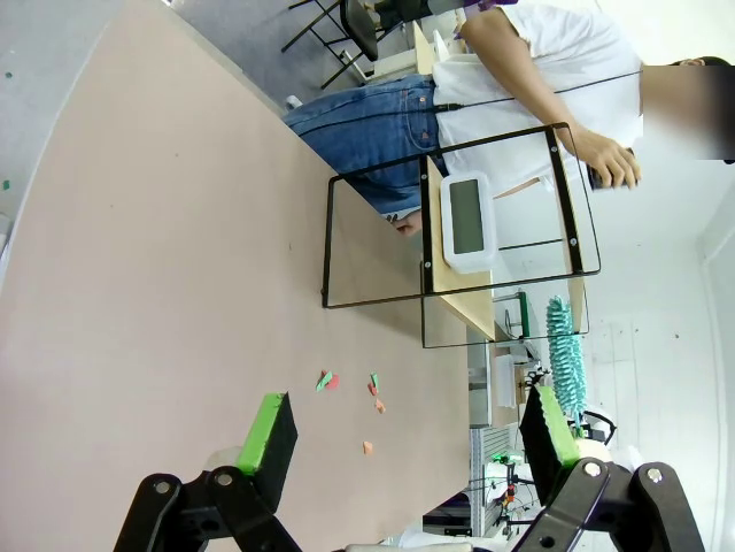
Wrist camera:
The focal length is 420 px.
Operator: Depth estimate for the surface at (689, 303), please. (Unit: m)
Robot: 2.965 metres
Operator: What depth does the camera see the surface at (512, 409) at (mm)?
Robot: 2237 millimetres
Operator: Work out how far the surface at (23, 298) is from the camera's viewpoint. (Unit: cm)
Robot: 21.8 centimetres
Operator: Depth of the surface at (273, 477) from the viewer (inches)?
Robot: 4.3 inches
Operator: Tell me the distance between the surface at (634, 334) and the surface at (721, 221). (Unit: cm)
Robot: 130.2 centimetres
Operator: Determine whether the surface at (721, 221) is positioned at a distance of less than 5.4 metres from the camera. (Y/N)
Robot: Y
